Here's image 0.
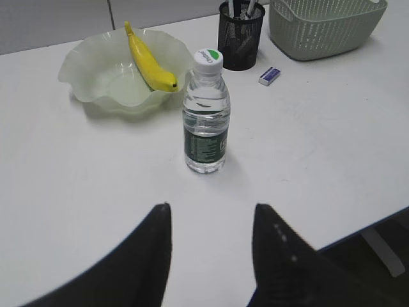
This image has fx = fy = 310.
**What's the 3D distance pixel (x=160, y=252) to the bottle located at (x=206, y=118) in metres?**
0.267 m.

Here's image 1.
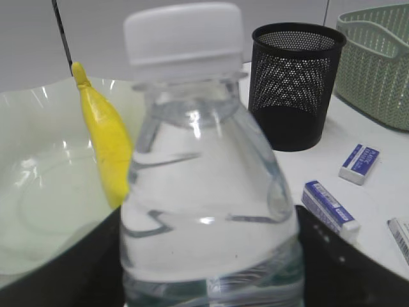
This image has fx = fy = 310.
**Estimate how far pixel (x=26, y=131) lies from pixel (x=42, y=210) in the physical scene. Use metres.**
0.085 m.

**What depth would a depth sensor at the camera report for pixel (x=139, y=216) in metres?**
0.098 m.

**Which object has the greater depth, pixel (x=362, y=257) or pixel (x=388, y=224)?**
Pixel (x=388, y=224).

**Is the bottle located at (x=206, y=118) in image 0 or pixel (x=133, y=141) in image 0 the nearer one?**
The bottle located at (x=206, y=118) in image 0.

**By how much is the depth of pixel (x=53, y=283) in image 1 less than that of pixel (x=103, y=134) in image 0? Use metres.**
0.411 m.

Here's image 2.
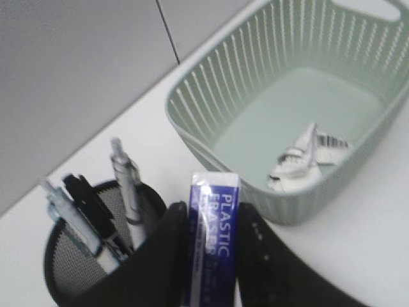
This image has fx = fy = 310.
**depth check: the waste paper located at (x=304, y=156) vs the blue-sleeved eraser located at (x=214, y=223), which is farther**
The waste paper.

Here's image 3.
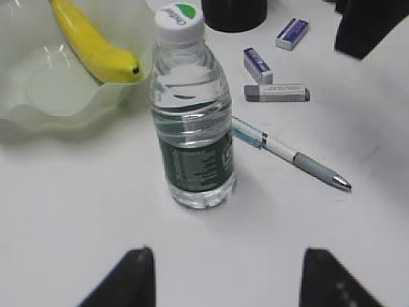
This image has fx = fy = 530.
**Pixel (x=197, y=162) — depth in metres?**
0.390 m.

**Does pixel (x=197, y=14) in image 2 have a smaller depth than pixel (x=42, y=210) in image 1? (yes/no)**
No.

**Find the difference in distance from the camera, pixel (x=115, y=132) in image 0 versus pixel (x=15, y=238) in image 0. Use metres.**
0.115 m.

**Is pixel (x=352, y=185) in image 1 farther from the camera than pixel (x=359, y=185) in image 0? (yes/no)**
No.

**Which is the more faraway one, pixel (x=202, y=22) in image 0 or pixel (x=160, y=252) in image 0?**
Pixel (x=202, y=22) in image 0.

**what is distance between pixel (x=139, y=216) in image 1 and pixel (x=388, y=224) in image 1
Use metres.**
0.209 m.

